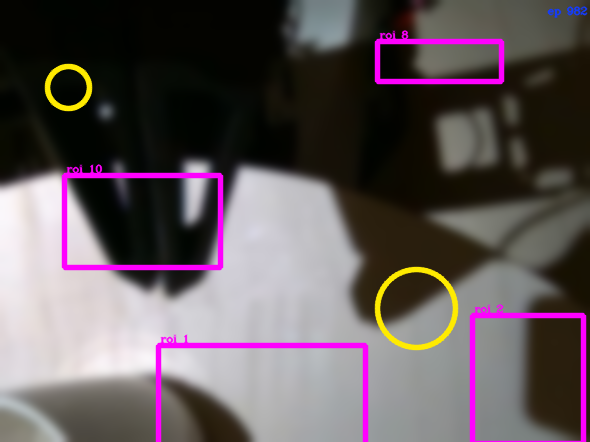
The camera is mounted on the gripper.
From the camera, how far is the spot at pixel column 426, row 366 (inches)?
9.8 inches, roughly.

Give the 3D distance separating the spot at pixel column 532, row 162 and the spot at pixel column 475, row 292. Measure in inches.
Best guess: 32.1 inches.

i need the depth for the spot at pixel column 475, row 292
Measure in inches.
Roughly 9.8 inches.

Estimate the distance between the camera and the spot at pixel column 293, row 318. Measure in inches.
It's about 10.3 inches away.

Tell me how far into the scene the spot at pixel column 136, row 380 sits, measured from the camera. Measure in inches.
About 9.6 inches.

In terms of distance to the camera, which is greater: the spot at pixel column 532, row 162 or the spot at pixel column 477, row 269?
The spot at pixel column 532, row 162 is the more distant one.

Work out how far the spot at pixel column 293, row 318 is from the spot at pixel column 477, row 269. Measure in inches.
It's about 3.0 inches.

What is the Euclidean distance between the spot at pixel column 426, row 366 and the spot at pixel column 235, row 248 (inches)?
Around 3.7 inches.

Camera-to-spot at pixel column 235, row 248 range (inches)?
About 10.6 inches.

